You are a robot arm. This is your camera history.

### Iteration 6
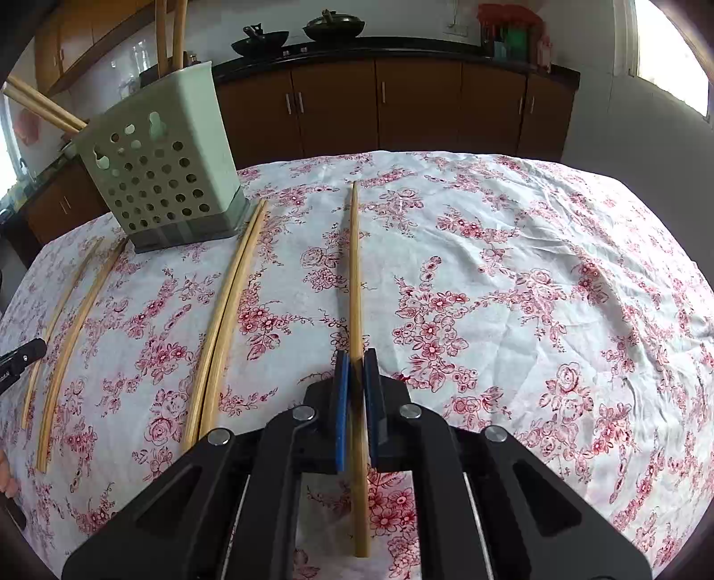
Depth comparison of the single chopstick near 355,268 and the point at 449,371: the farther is the single chopstick near 355,268.
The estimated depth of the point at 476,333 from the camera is 5.5 inches.

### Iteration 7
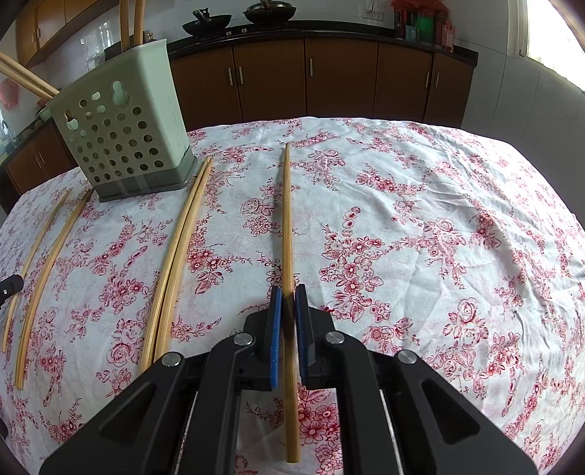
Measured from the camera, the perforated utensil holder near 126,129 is 5.9 inches away.
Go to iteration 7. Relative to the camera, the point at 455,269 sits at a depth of 5.4 inches.
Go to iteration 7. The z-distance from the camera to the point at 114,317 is 4.8 inches.
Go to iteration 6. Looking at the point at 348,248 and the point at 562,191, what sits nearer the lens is the point at 348,248.
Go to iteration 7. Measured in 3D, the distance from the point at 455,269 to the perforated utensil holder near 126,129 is 11.3 inches.
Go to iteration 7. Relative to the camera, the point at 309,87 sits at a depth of 44.2 inches.
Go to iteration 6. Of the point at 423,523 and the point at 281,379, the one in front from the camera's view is the point at 423,523.
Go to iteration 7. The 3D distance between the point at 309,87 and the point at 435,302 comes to 52.5 inches.
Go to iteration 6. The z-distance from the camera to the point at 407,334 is 5.6 inches.
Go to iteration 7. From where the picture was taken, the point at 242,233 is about 6.6 inches away.
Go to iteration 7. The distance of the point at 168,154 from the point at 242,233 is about 4.2 inches.
